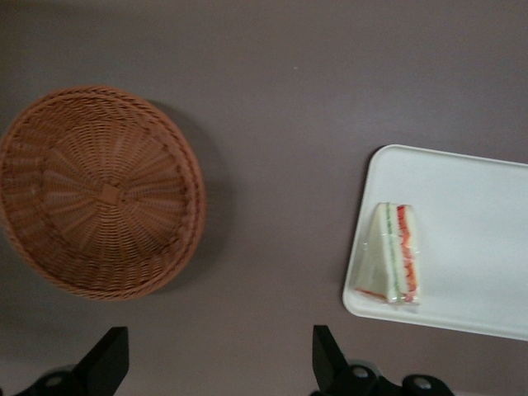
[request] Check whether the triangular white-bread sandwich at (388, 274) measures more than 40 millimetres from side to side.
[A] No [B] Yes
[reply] B
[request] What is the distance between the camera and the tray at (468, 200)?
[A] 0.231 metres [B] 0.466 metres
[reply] B
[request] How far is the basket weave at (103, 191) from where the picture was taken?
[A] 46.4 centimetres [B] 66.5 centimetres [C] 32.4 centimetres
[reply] A
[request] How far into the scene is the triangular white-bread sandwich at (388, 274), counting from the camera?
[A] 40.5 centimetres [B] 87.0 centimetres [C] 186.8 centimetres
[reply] A
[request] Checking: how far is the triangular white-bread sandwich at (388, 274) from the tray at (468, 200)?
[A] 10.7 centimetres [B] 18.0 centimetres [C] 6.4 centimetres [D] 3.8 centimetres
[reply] B
